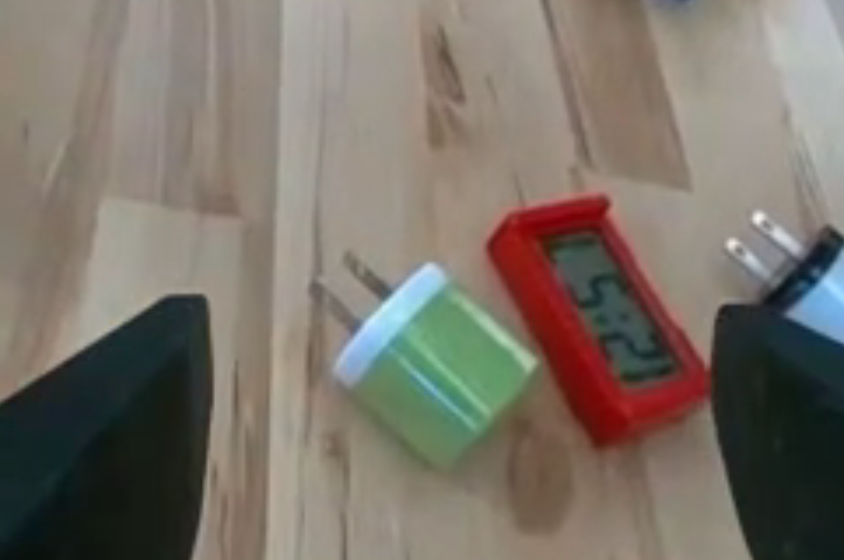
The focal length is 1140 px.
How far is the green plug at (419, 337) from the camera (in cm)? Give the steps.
True span ≈ 3.3 cm
Edge pixels: (359, 398), (463, 294)
Span in pixels = √((463 - 359)² + (398 - 294)²) = 147 px
Distance from the camera = focal length · true span / span in pixels = 1140 · 3.3 / 147 = 25.6 cm
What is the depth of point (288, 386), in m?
0.265
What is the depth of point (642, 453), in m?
0.286
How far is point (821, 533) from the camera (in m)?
0.085
